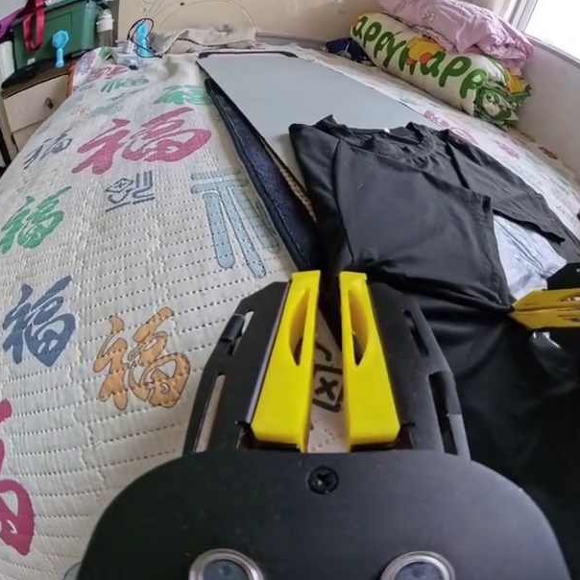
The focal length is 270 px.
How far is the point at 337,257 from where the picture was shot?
0.25 meters

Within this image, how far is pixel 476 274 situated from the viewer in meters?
0.26

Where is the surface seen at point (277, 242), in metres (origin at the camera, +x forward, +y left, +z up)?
(0.296, 0.014, 0.052)

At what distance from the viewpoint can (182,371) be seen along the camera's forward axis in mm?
202

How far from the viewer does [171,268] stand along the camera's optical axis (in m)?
0.26

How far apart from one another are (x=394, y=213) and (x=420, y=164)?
20.6 centimetres

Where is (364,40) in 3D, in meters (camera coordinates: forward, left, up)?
(1.342, -0.462, 1.750)

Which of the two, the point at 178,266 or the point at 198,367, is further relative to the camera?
the point at 178,266

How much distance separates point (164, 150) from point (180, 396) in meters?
0.40

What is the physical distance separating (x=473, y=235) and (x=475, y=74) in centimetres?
135.3

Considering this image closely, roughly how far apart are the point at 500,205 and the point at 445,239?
22.5 centimetres

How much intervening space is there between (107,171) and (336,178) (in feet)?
1.20

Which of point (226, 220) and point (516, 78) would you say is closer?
point (226, 220)

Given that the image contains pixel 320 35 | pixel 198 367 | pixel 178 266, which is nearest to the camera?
pixel 198 367

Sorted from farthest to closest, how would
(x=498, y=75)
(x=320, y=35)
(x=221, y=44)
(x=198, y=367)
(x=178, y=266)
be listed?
(x=320, y=35)
(x=221, y=44)
(x=498, y=75)
(x=178, y=266)
(x=198, y=367)

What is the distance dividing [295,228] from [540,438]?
1.121ft

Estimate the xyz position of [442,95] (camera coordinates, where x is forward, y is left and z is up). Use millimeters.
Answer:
(1085, -811, 1072)

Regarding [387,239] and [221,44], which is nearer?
[387,239]

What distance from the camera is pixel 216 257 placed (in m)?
0.27

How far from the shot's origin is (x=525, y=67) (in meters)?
0.92

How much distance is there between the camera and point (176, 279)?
24.8 centimetres

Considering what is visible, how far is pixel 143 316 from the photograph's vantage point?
22.2 centimetres

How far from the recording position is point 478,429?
17.3 centimetres
